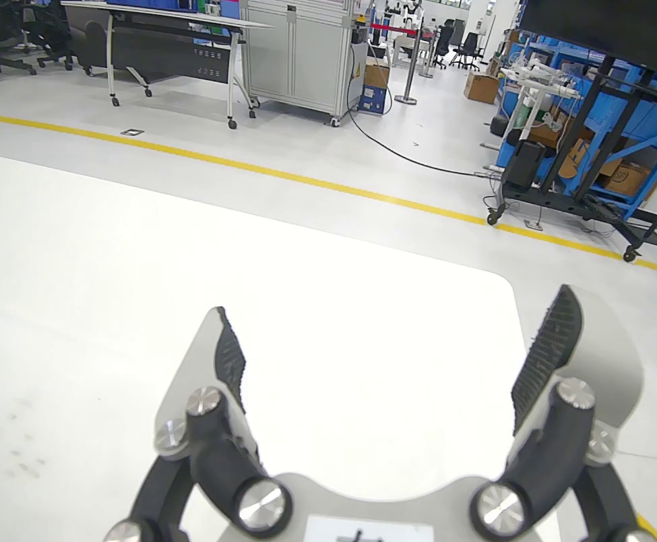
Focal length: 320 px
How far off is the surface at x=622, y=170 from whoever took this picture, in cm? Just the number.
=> 211.4
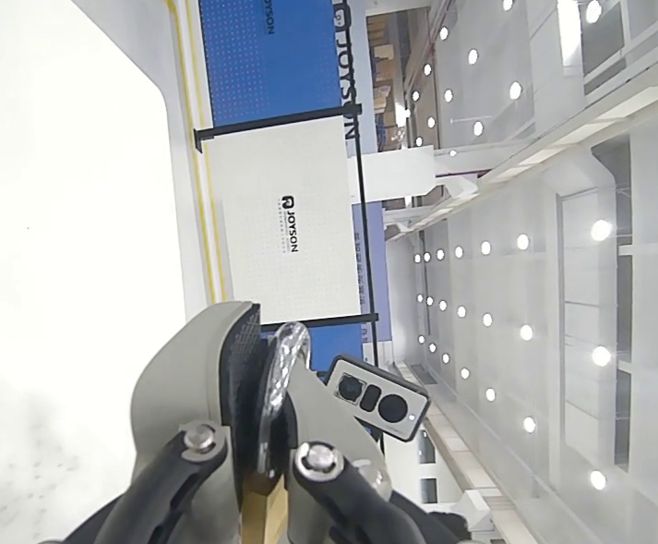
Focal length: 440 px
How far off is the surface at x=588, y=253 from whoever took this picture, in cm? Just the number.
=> 557.1
